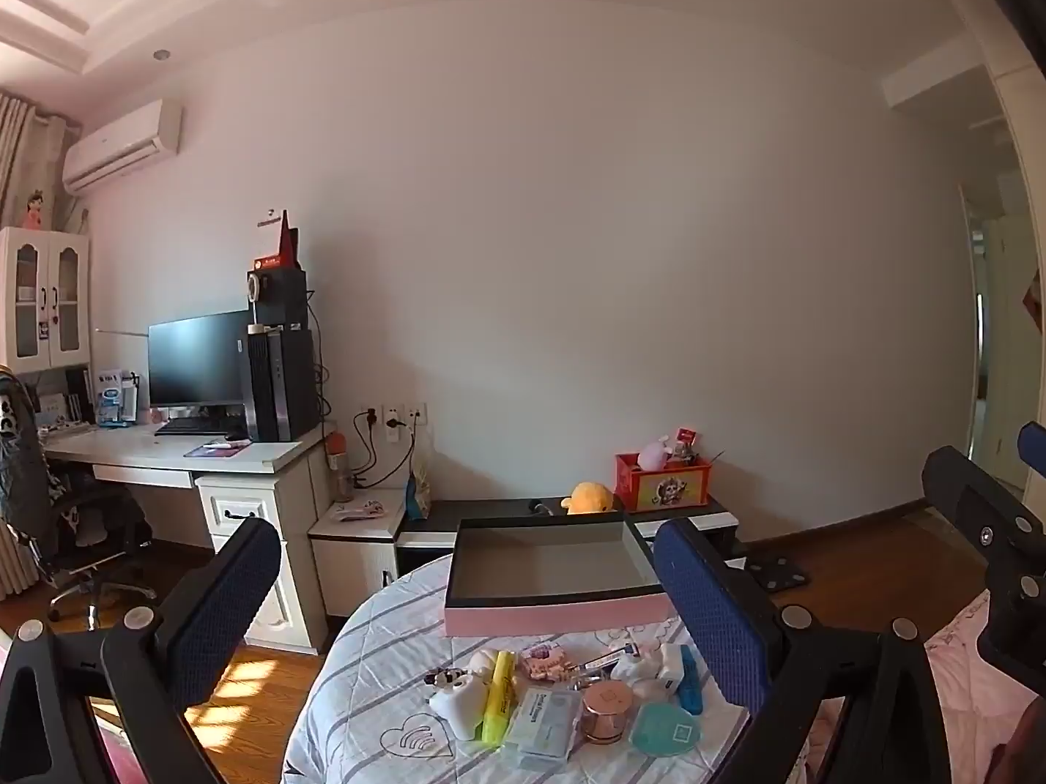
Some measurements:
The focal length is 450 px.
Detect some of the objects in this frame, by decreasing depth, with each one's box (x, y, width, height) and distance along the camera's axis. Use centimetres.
1. black computer monitor: [148, 310, 102, 97], 156.1 cm
2. red toy box: [615, 453, 97, 59], 146.0 cm
3. orange plush toy: [561, 482, 53, 33], 141.6 cm
4. pink and black box: [443, 512, 232, 125], 61.4 cm
5. yellow tube: [481, 651, 33, 96], 34.5 cm
6. rose gold round jar: [582, 679, 52, 65], 31.1 cm

